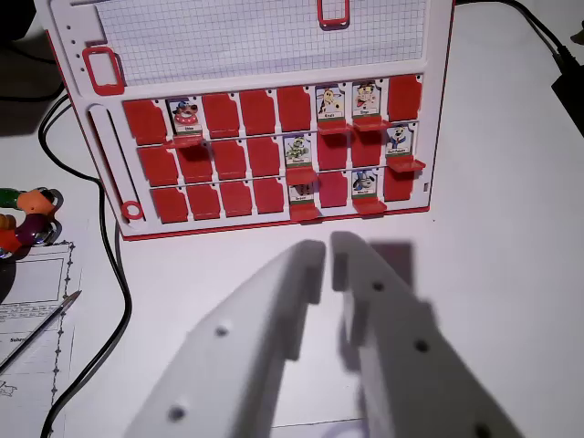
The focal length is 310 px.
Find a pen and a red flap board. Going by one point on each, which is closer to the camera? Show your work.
Pen: pixel (69, 300), depth ≈ 30.4 cm
Red flap board: pixel (144, 116), depth ≈ 26.6 cm
Depths: 26.6 < 30.4
Closer: red flap board
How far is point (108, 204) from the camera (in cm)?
33.4
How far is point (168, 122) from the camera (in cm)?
27.0
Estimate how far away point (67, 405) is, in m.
0.27
